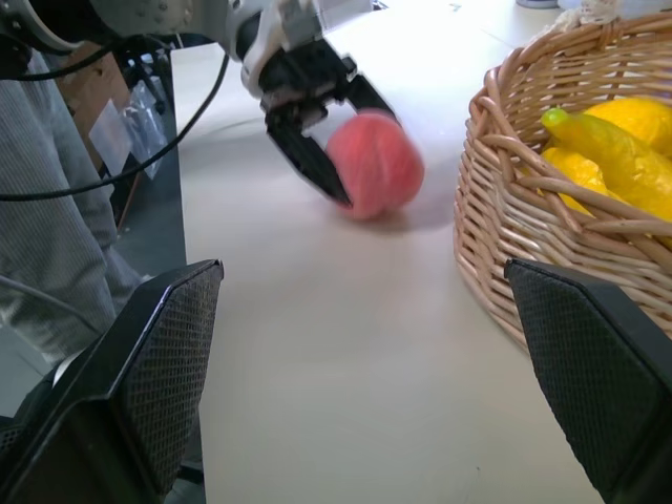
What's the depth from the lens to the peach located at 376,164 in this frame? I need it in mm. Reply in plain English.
The peach located at 376,164 appears at a camera distance of 247 millimetres.
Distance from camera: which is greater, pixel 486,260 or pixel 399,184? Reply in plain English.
Checking pixel 486,260 against pixel 399,184, the farther from the camera turns out to be pixel 399,184.
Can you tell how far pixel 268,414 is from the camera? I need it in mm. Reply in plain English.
The estimated depth of pixel 268,414 from the camera is 198 millimetres.
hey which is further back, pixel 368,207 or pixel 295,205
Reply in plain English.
In terms of distance to the camera, between pixel 368,207 and pixel 295,205 the larger belongs to pixel 295,205.
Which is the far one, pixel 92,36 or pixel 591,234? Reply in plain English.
In this photo, of pixel 92,36 and pixel 591,234, the more distant one is pixel 92,36.
